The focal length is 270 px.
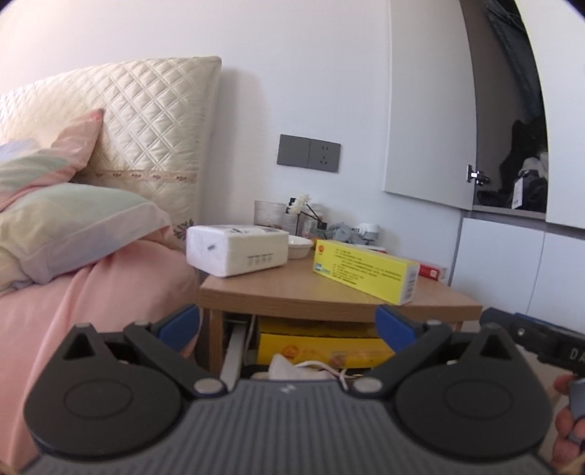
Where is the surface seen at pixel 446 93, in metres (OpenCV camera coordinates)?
(0.520, -0.499, 0.692)

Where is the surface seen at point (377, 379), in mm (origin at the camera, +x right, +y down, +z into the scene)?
(22, 35, 61)

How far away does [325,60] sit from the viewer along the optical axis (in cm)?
67.3

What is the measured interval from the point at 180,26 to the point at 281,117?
0.482 m

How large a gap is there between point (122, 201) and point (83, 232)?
9.6 cm

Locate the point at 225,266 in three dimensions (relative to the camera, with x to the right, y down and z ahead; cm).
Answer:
(-8.0, 3.0, 32.9)

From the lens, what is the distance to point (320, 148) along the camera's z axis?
72.0 cm

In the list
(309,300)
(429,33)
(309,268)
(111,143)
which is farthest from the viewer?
(429,33)

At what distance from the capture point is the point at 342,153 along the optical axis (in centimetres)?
72.9

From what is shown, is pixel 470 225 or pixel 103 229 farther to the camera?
pixel 470 225

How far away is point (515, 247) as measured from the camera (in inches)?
21.44

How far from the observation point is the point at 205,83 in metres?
0.571

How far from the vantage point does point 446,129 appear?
71.6 centimetres

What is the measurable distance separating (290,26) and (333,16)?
6.12 inches

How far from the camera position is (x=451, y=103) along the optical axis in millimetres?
699

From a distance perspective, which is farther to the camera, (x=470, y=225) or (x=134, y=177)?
(x=470, y=225)

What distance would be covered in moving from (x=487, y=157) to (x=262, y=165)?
2.571 ft

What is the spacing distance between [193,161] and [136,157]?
14.0 cm

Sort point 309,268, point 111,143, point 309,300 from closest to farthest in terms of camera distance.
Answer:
point 309,300 → point 309,268 → point 111,143

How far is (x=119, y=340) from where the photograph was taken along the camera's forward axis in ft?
0.252

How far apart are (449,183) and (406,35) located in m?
0.529

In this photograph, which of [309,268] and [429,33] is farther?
[429,33]

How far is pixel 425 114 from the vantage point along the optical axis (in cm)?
70.3
